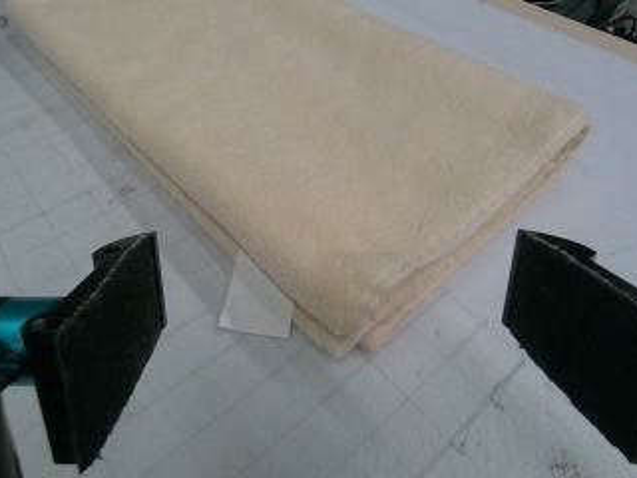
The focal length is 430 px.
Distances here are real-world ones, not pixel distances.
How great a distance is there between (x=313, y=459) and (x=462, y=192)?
0.406 feet

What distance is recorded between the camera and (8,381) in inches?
2.44

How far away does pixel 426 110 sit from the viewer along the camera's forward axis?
8.88 inches

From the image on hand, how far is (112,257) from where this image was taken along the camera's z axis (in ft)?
0.273

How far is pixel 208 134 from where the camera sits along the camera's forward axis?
20.2 centimetres

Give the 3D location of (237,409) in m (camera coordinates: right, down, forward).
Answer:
(-0.029, 0.061, 0.152)

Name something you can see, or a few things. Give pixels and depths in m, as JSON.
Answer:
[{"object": "small white label", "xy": [257, 303], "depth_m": 0.177}]

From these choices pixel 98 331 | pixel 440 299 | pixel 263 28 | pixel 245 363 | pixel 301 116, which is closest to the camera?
pixel 98 331

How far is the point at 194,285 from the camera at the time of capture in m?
0.183

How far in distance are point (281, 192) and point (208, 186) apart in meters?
0.032

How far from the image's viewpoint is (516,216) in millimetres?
222

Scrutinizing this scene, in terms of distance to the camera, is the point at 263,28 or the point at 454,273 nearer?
the point at 454,273

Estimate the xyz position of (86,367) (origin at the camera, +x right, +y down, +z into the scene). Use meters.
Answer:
(-0.038, 0.021, 0.067)

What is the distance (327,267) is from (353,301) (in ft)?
0.051

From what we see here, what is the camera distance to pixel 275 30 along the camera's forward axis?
0.898 ft

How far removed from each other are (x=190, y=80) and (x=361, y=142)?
0.103 meters

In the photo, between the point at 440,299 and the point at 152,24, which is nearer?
the point at 440,299

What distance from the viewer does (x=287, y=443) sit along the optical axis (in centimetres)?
14.7
